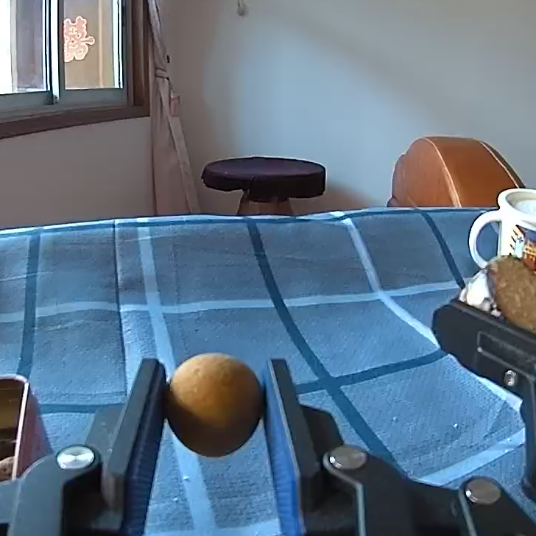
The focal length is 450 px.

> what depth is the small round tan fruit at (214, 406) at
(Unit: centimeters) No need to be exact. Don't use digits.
ten centimetres
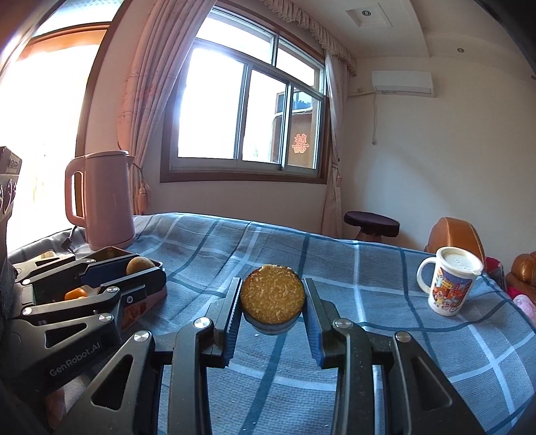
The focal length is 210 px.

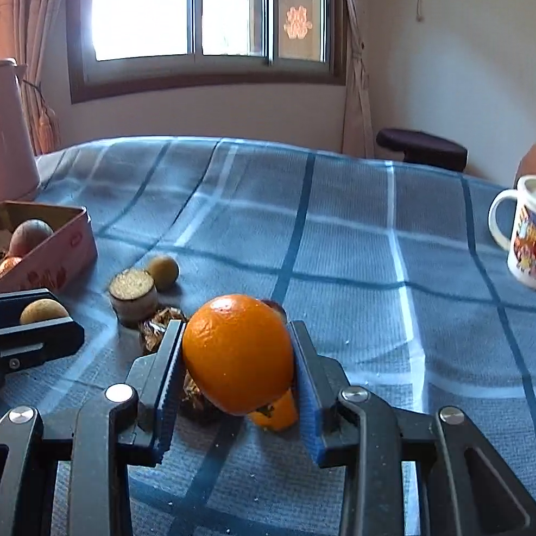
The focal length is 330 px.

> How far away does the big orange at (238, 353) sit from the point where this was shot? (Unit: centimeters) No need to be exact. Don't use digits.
nine centimetres
